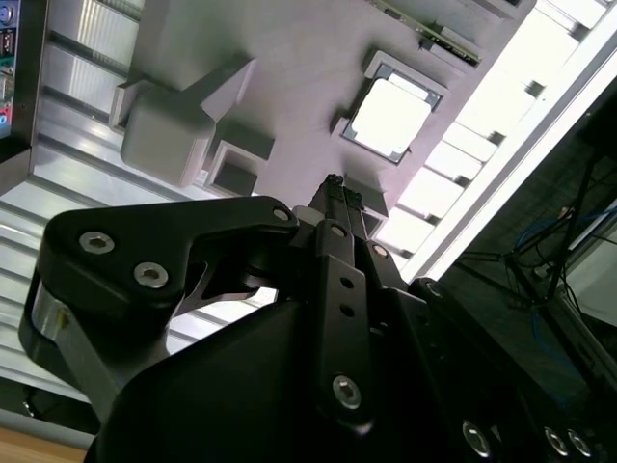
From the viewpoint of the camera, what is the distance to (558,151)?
1.13 meters

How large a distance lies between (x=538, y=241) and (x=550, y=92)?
1097mm

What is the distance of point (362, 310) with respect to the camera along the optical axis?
0.09 meters

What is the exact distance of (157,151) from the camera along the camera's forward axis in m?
0.14

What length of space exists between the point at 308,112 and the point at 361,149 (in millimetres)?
46

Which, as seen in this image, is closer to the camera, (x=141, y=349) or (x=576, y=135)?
(x=141, y=349)

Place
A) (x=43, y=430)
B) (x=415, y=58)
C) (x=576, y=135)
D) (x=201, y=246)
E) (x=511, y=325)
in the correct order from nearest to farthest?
1. (x=201, y=246)
2. (x=415, y=58)
3. (x=43, y=430)
4. (x=576, y=135)
5. (x=511, y=325)

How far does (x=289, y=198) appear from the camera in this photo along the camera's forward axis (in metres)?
0.31

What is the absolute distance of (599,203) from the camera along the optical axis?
1.18 metres

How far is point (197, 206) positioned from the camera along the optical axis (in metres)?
0.10

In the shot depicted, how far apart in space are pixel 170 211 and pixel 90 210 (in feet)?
0.06

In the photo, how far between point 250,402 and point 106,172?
0.30 meters

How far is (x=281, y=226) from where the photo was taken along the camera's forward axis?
4.30 inches

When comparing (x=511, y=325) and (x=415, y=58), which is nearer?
(x=415, y=58)

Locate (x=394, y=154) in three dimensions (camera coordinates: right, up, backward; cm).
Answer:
(6.3, 5.3, -27.3)

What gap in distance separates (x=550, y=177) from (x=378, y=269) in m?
1.30

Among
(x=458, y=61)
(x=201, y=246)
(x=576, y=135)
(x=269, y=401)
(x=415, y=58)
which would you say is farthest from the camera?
(x=576, y=135)

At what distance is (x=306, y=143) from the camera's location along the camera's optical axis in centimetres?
28.5

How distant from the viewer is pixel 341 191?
0.524ft

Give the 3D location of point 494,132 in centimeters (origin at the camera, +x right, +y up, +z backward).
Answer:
(13.9, 7.2, -28.2)

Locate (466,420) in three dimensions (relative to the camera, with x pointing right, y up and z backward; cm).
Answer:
(2.8, -3.4, -6.7)

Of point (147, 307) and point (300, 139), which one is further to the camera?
point (300, 139)

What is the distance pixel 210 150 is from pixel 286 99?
0.235 feet
